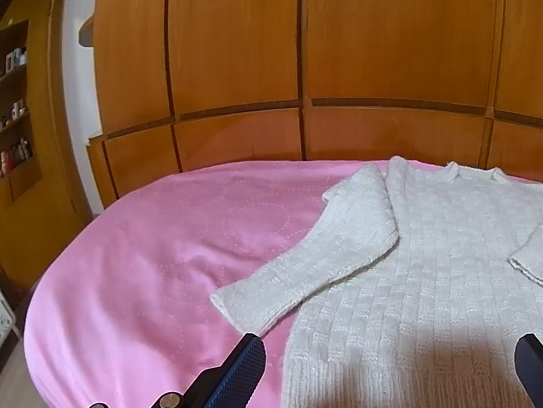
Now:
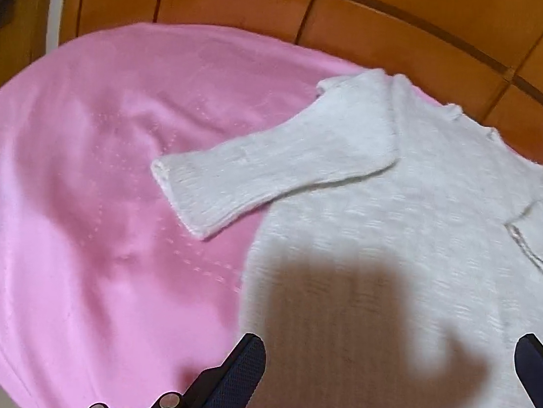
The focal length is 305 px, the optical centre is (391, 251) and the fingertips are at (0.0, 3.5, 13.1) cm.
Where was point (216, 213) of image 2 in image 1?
[261, 322]
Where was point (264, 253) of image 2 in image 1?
[297, 341]
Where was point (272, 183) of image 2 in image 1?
[296, 292]
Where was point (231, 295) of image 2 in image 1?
[277, 373]
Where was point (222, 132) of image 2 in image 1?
[258, 260]
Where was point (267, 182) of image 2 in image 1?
[293, 292]
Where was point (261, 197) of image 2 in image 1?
[290, 303]
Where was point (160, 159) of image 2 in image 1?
[216, 292]
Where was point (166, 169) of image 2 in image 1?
[221, 299]
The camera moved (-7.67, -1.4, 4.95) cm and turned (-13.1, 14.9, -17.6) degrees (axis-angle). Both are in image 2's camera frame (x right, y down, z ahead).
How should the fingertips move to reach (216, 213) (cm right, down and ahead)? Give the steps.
Same point in image 1: (261, 322)
Lens distortion: large, but it mostly cancels out here
With the camera's turn undone = (261, 322) rotated by (13.1, -14.9, 17.6) degrees = (149, 195)
Disparity in x = 149 - 216 = -67 px
Pixels from centre = 149 - 391 = -242 px
Depth = (focal length · move right - pixels from centre · move ahead) / disparity = (305 · (-7.67) - (-242) · 4.95) / (-67) = (-2339.35 - (-1197.9)) / (-67) = -1141.45 / (-67) = 17.0 cm
Right of the camera ≈ -11.1 cm
Down from the camera ≈ -2.4 cm
Offset = (right, down, depth) - fingertips = (-11.1, -2.4, 17.0) - (0.0, 3.5, 13.1) = (-11.1, -5.9, 3.9) cm
Would the fingertips close on that exact spot? no
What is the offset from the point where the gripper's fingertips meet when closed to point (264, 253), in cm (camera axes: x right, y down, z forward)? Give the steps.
Same point in image 1: (297, 341)
Lens distortion: small
With the camera's turn undone = (297, 341) rotated by (13.1, -14.9, 17.6) degrees = (190, 228)
Disparity in x = 190 - 264 = -74 px
Pixels from centre = 190 - 391 = -201 px
Depth = (focal length · move right - pixels from centre · move ahead) / disparity = (305 · (-7.67) - (-201) · 4.95) / (-74) = (-2339.35 - (-994.95)) / (-74) = -1344.4 / (-74) = 18.2 cm
Right of the camera ≈ -8.0 cm
Down from the camera ≈ 0.1 cm
Offset = (right, down, depth) - fingertips = (-8.0, 0.1, 18.2) - (0.0, 3.5, 13.1) = (-8.0, -3.4, 5.1) cm
Would the fingertips close on that exact spot? no
